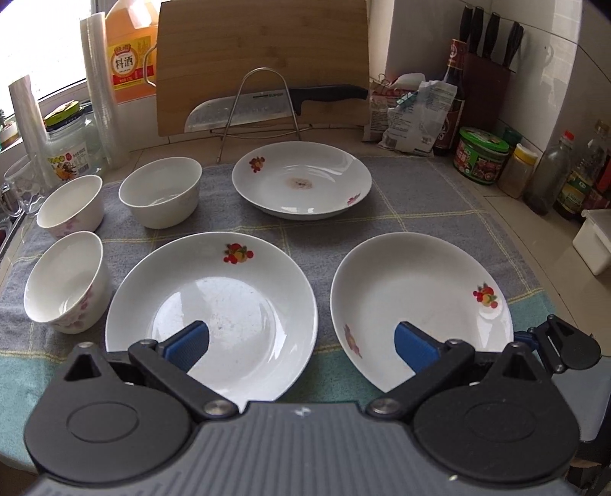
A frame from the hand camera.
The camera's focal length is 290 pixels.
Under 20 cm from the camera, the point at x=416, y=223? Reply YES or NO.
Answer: NO
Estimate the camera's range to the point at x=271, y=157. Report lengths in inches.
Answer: about 15.7 in
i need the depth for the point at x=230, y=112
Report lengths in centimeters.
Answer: about 38.5 cm
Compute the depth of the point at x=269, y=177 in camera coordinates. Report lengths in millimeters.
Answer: about 383 mm
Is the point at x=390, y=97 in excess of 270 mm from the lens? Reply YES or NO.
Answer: YES
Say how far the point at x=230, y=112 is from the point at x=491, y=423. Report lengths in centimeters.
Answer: about 45.4 cm
